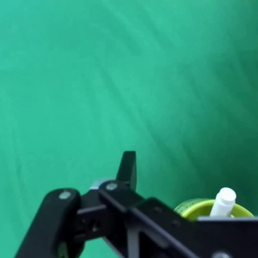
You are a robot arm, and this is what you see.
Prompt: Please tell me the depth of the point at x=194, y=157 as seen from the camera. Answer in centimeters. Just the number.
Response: 32

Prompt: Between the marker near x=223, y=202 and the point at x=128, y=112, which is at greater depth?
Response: point at x=128, y=112

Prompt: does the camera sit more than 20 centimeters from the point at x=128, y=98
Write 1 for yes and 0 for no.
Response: 1

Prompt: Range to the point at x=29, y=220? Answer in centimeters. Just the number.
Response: 32

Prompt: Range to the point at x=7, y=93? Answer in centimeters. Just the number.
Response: 36

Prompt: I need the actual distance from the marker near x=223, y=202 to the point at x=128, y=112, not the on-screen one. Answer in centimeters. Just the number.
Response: 18

